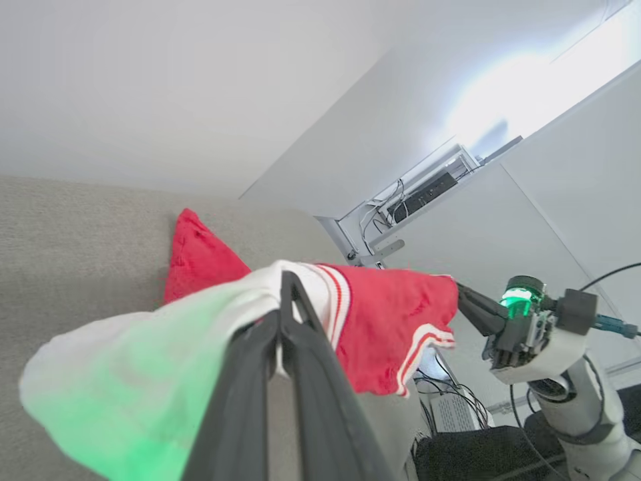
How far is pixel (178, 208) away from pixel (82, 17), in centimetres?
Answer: Around 22.5 cm
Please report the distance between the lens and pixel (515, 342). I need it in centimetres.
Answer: Around 39.2 cm
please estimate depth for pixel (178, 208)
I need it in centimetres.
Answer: Around 41.5 cm
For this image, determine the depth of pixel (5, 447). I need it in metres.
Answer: Around 0.179 m
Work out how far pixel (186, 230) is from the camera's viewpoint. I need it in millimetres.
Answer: Around 392 mm
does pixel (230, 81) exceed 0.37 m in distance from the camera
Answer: Yes
